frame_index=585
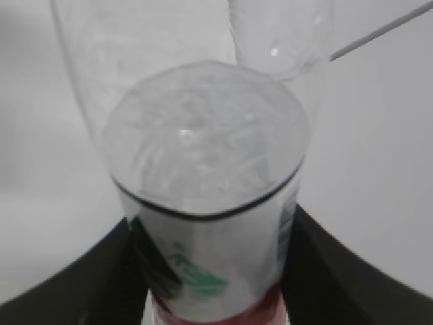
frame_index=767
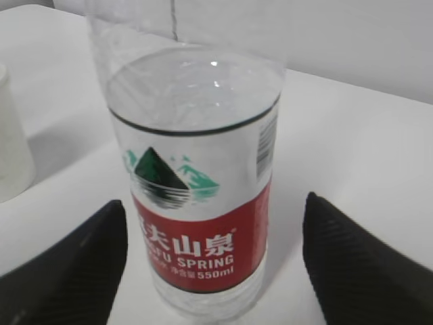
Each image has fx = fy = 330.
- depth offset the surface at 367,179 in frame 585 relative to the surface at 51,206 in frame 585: 6.8 cm
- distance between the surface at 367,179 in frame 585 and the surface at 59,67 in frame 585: 26.6 cm
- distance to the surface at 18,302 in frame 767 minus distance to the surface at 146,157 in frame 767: -5.6 cm
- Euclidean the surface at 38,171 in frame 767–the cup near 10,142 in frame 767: 3.7 cm
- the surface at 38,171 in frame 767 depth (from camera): 28.0 cm
